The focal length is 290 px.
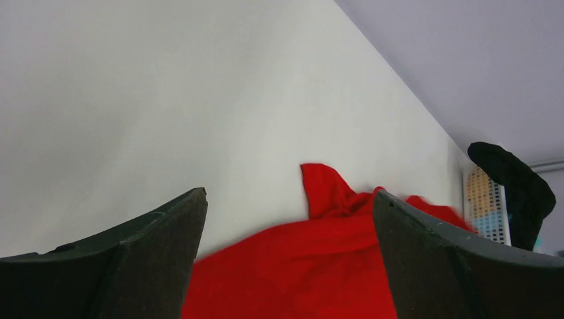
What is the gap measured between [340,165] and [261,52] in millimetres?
207

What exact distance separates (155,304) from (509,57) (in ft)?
2.49

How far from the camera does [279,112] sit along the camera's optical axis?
0.40 m

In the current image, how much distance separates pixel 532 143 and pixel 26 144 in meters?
1.05

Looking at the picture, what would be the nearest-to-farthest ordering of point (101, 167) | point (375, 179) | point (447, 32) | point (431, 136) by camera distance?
point (101, 167), point (375, 179), point (447, 32), point (431, 136)

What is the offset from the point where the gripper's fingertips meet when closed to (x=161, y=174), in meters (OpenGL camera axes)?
(-0.122, 0.005, -0.130)

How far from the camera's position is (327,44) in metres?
0.51

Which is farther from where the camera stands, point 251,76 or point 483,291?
point 251,76

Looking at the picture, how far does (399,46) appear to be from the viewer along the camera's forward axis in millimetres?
629

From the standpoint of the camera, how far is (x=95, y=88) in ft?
0.84

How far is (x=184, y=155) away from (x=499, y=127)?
0.83 meters

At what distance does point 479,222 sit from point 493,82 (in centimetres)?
33.2

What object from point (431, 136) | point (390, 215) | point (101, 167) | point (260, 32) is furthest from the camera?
point (431, 136)

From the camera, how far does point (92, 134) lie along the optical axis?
24.9 centimetres

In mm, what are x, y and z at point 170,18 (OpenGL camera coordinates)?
(-131, 159, -322)

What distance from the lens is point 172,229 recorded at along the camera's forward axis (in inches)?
4.26

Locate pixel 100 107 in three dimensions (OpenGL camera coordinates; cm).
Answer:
(-16.8, 4.7, -25.7)

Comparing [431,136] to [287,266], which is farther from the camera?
[431,136]

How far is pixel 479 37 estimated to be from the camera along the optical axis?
57.2 centimetres

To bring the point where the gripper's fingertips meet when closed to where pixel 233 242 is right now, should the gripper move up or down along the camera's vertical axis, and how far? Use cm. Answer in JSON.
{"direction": "down", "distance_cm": 7.0}

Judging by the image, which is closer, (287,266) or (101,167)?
(101,167)

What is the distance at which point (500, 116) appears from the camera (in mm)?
733

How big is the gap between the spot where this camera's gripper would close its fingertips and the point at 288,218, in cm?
22.6

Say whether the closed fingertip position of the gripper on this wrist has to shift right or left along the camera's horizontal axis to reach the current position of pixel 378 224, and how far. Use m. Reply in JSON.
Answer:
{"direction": "right", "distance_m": 0.044}

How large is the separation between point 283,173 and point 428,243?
294 millimetres

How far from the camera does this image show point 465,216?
73.5 centimetres

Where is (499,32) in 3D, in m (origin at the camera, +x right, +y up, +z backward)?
(0.415, 0.248, -0.555)
